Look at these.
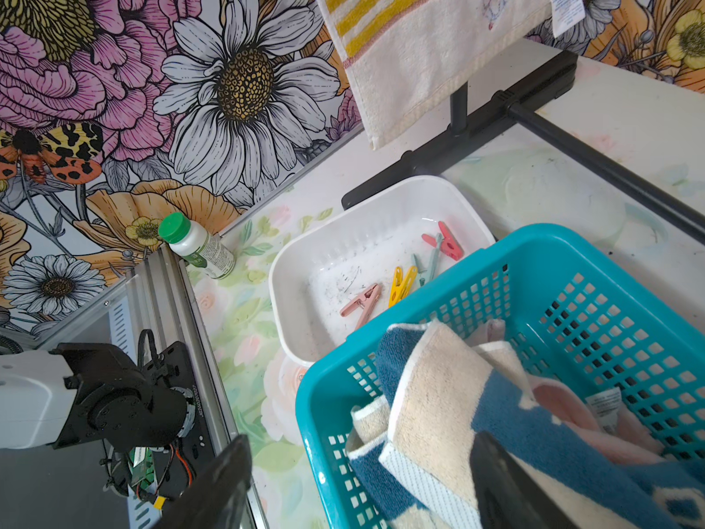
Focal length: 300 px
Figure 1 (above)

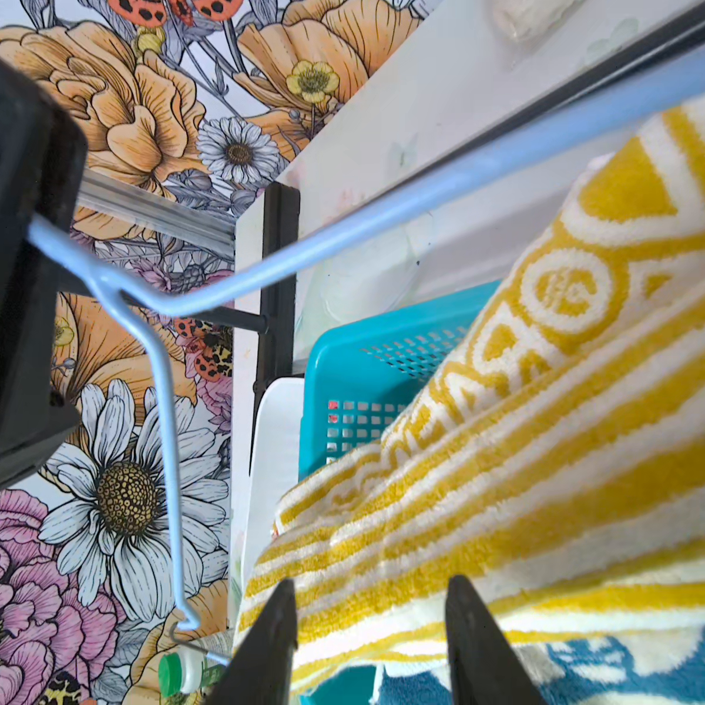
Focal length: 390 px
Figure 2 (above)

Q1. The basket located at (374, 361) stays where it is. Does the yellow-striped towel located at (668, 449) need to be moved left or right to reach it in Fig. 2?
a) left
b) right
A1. a)

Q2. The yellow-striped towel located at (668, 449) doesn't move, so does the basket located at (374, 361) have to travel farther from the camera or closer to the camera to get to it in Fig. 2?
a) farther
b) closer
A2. b)

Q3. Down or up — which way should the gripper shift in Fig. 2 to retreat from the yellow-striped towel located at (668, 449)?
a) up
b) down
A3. b)

